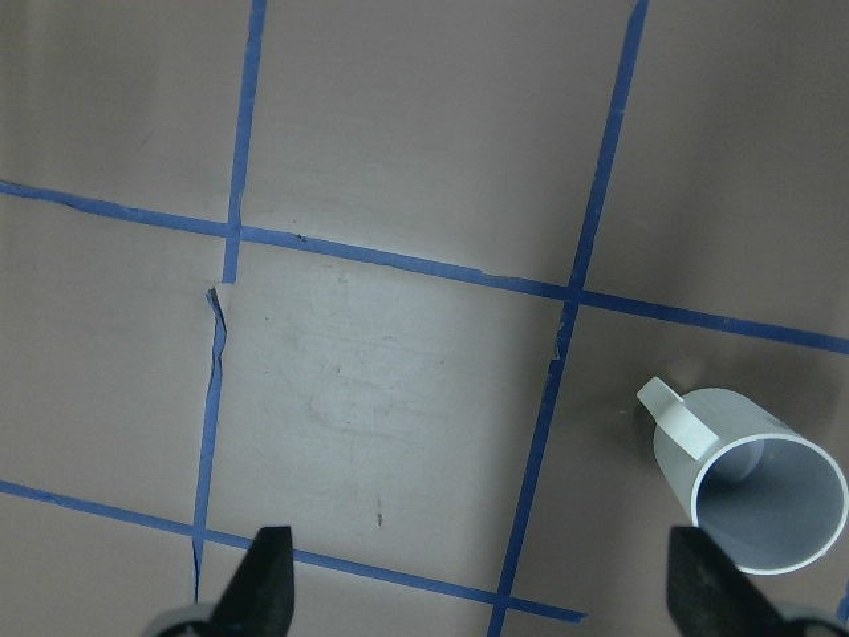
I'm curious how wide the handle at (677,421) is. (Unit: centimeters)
About 1.9 centimeters
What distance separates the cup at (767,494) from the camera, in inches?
About 15.6 inches
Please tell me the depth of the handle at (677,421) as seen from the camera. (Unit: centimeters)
About 34.8 centimeters
